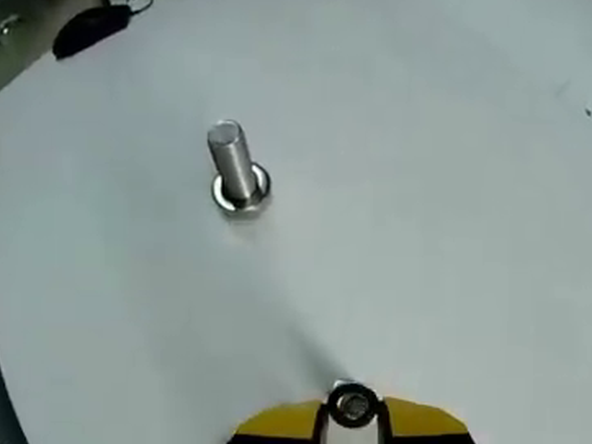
Give the 3D distance separating the white desk near (491,166) and the short threaded steel stud near (231,159). Reply in plain English.

That's roughly 0.187 metres.

Give the 3D distance separating the spot at pixel (522,366) and the spot at pixel (291,439). Reply in plain English.

That's roughly 0.169 metres.

Give the 3D distance separating the spot at pixel (331,244) and the spot at pixel (573,220). Reply in plain English.

That's roughly 0.194 metres.

